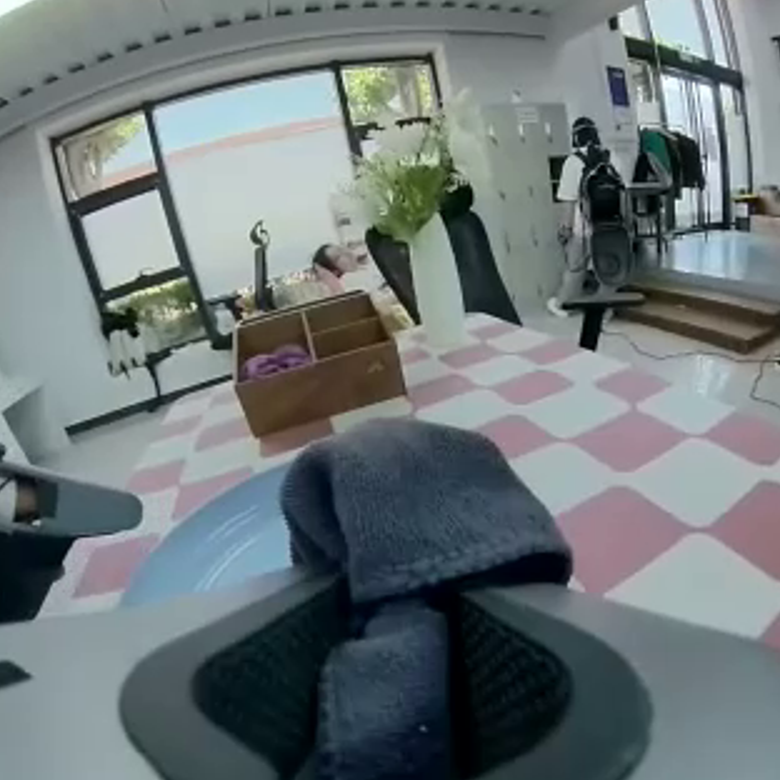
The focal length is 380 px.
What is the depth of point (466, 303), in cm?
110.8
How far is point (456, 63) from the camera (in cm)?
279.9
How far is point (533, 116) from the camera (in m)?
2.746
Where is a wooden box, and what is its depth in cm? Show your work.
Pixel: (351, 373)
Opposite edges: (236, 384), (392, 338)
Size in the image = √((392 − 236)² + (384 − 338)²) = 163 px
Physical size ≈ 19.6 cm
Distance from the camera = focal length × physical size / size in the image = 380 × 19.6 / 163 = 45.7 cm
